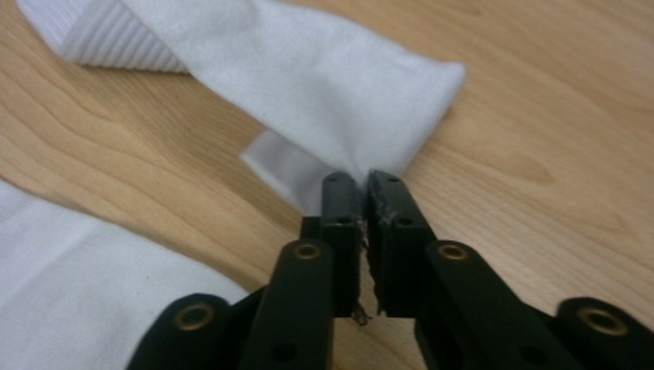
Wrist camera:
Input: Estimate the distance from the camera to the spot at pixel column 551, row 70.
Output: Maybe 16.3 cm.
Input: For this image, determine the depth of the spot at pixel column 380, row 327.
Output: Somewhere near 11.7 cm.
Input: Quick one: depth of the spot at pixel column 242, row 162?
Output: The camera is 13.4 cm from the spot at pixel column 242, row 162.
Input: Say whether the spot at pixel column 304, row 113 sits closer to the lens than the spot at pixel column 522, row 127 does.
Output: Yes
Input: distance camera the spot at pixel column 508, row 244
Output: It's 13.1 cm away.
